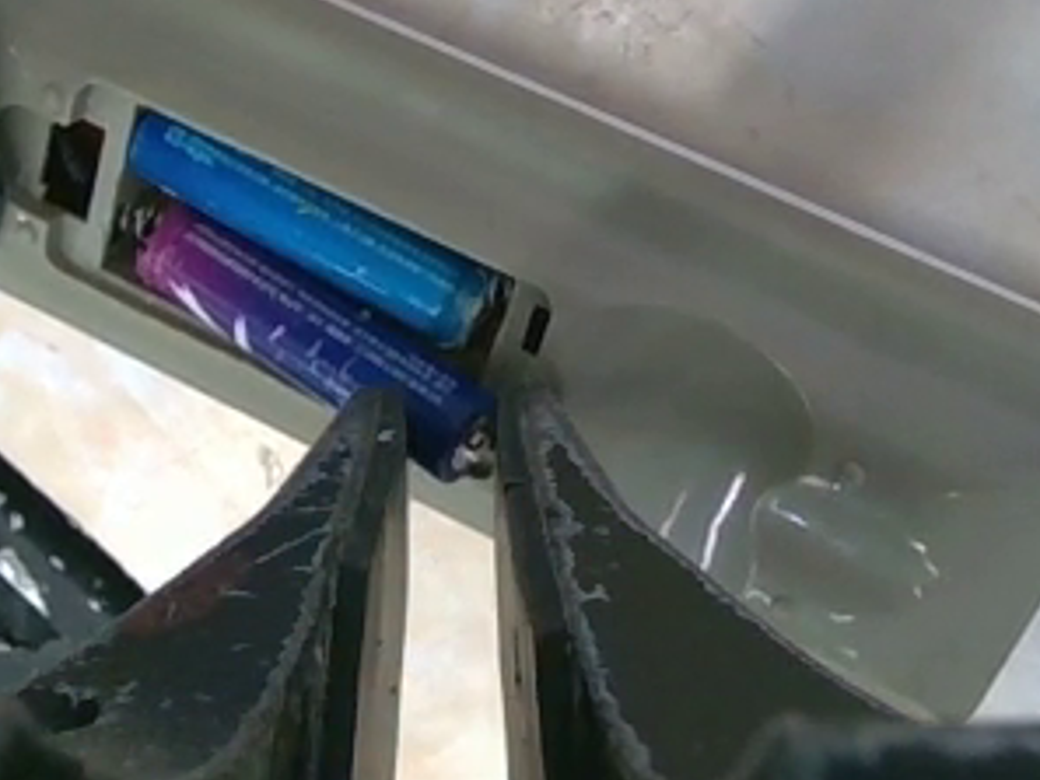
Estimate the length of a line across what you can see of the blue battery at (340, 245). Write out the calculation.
True size ≈ 4.3 cm
Edge pixels: (131, 141), (482, 316)
Apparent size = sqrt((482 - 131)^2 + (316 - 141)^2) = 392 px
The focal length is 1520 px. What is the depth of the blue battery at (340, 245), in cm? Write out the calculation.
Distance from the camera = focal length * true size / apparent size = 1520 * 4.3 / 392 = 16.7 cm
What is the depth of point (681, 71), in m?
0.16
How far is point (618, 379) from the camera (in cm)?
15.0
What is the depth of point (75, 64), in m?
0.16
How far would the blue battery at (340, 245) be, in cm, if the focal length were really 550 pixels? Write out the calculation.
Distance from the camera = focal length * true size / apparent size = 550 * 4.3 / 392 = 6.0 cm
